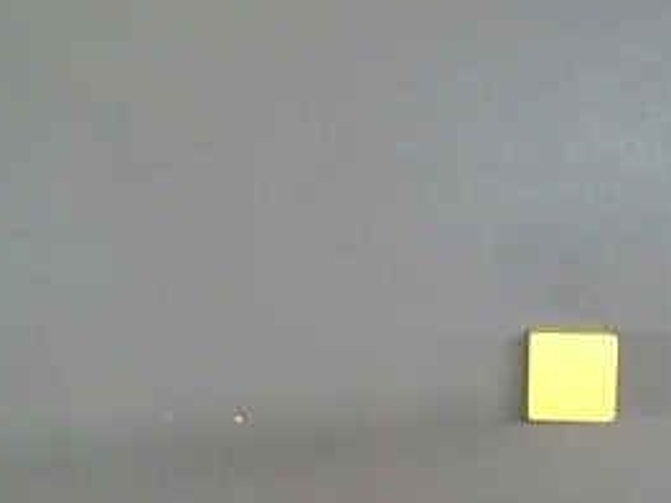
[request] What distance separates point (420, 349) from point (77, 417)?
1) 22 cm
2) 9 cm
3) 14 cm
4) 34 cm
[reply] 1)
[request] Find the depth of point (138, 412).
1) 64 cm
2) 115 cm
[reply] 1)
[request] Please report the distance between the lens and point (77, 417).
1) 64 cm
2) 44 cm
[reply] 1)
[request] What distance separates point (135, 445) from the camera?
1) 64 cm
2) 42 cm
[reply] 1)
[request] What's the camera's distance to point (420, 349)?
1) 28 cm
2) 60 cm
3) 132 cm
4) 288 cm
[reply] 2)
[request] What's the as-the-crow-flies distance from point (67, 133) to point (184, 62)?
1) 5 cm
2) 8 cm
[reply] 2)
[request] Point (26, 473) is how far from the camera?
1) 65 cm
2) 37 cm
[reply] 1)
